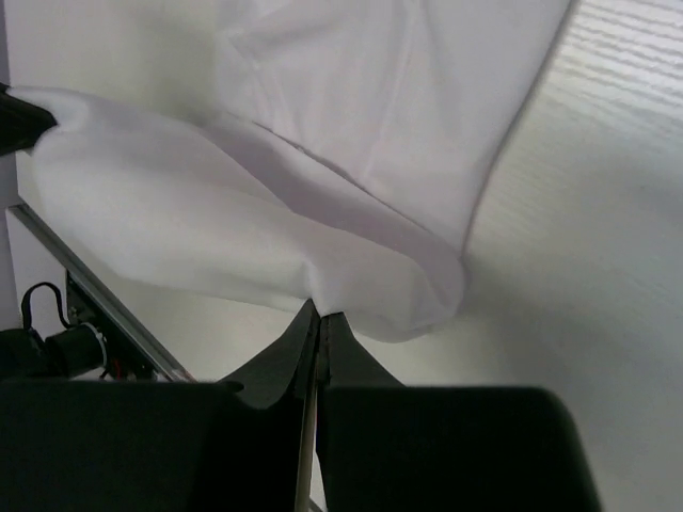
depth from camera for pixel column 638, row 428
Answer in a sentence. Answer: The depth of pixel column 638, row 428 is 8.5 in.
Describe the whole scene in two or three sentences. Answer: A piece of white fabric lies on a pale surface, with part of it lifted and folded over. Dark gripper fingers at the bottom pinch the edge of the fabric, and another dark object touches its raised end at the left. At the lower left there is a metal-coloured bar and some black equipment with a cable.
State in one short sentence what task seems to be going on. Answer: A robot seems to be folding or spreading out a piece of white cloth.
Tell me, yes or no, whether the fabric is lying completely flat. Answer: No, part of the fabric is lifted and folded over.
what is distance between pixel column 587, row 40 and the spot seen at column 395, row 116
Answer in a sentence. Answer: The actual distance between pixel column 587, row 40 and the spot seen at column 395, row 116 is close to 4.0 in.
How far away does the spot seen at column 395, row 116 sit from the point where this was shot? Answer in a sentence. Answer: From the lens, the spot seen at column 395, row 116 is about 9.8 in away.
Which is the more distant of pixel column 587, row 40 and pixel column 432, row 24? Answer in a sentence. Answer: Measured from the camera, the farther of pixel column 587, row 40 and pixel column 432, row 24 is pixel column 432, row 24.
